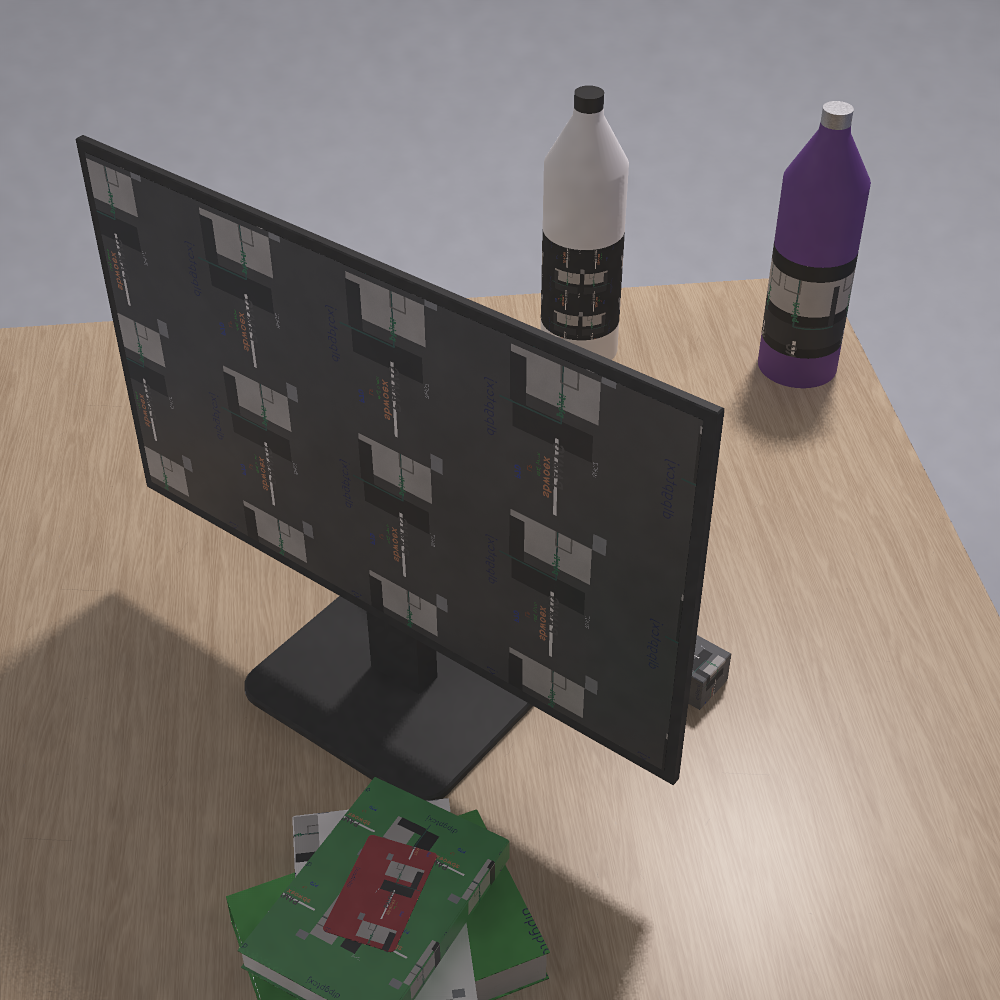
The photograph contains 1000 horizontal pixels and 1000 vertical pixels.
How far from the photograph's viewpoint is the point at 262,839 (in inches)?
47.20

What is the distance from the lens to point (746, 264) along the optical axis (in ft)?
11.096

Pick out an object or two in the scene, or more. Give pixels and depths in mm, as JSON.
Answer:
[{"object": "card", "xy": [380, 893], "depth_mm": 1067}, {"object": "monitor", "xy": [412, 484], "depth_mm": 1121}]

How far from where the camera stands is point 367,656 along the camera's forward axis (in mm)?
1334

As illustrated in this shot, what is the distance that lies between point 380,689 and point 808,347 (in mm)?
625

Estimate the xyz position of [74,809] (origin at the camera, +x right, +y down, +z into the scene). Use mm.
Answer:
(-346, 252, 1221)

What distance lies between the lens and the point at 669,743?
3.602 feet

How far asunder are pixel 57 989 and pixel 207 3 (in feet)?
12.696

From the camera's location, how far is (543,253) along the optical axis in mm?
1613

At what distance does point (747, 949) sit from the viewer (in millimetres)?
1124

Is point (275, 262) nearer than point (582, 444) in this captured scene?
No

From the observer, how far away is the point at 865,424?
62.94 inches

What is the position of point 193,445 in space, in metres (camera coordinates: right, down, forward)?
(-0.263, -0.047, 1.289)

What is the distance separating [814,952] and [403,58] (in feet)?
11.398

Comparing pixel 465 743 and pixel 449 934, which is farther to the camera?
pixel 465 743

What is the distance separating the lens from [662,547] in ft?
3.233

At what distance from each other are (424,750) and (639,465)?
0.406m

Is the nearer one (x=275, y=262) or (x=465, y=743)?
(x=275, y=262)
